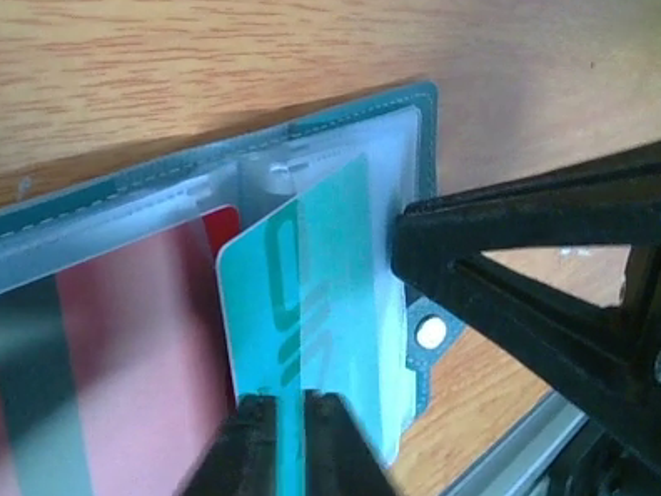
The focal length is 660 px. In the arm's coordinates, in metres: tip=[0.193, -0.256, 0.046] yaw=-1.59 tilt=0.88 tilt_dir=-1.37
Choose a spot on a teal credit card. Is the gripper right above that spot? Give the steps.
Teal credit card: pixel (297, 273)
Spot straight below the gripper: (156, 355)
Offset right in the image ≈ 0.029 m
Offset up in the image ≈ 0.010 m
Image right, in the arm's axes = (cos(yaw), sin(yaw)) = (cos(-1.59), sin(-1.59)) = (-0.019, -1.000)
Image up, in the arm's axes = (-sin(yaw), cos(yaw)) = (1.000, -0.019)
Move = offset right × image right + offset up × image up = 0.029 × (-0.019, -1.000) + 0.010 × (1.000, -0.019) = (0.009, -0.029) m
Goal = tip + move = (0.193, -0.256) + (0.009, -0.029) = (0.202, -0.285) m
Distance to move = √(0.009² + (-0.029)²) = 0.030 m
Lined up (within 0.02 m)? 0.030 ≥ 0.02, so no
